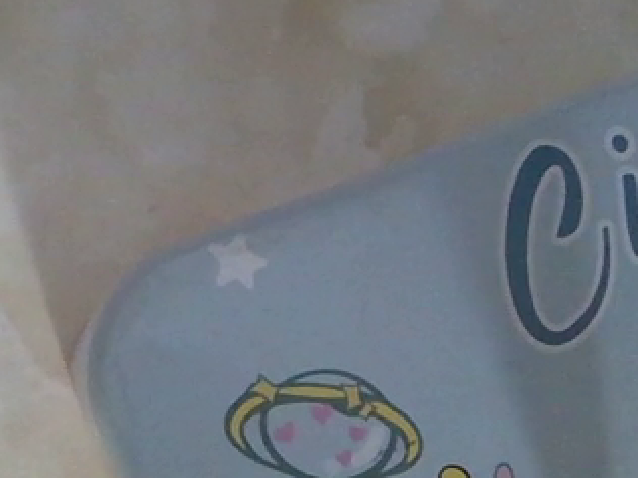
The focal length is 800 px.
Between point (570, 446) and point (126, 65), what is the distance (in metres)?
0.110

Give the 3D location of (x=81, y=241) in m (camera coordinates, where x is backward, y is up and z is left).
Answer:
(-0.151, 0.000, 0.046)

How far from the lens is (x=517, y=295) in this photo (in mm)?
99

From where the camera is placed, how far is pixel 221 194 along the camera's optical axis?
163mm

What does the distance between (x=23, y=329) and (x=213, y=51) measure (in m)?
0.069

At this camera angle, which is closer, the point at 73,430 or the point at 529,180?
the point at 529,180

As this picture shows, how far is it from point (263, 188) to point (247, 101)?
0.018 meters

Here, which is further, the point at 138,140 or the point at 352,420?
the point at 138,140

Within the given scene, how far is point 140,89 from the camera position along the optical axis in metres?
0.160

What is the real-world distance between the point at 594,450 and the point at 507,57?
4.54 inches

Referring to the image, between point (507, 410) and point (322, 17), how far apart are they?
108 mm

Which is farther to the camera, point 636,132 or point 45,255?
point 45,255

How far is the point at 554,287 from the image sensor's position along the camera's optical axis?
101 mm

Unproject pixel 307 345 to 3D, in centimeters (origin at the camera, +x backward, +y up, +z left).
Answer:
(-8.7, -1.2, 0.1)

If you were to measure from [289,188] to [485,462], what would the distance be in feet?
0.288

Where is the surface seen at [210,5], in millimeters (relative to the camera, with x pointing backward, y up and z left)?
(-168, 48, 23)

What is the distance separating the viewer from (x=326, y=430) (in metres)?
0.086

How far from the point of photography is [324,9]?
0.583 ft

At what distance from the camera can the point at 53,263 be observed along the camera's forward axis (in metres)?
0.149

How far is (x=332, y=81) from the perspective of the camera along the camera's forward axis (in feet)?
0.577

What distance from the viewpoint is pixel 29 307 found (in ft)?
0.479
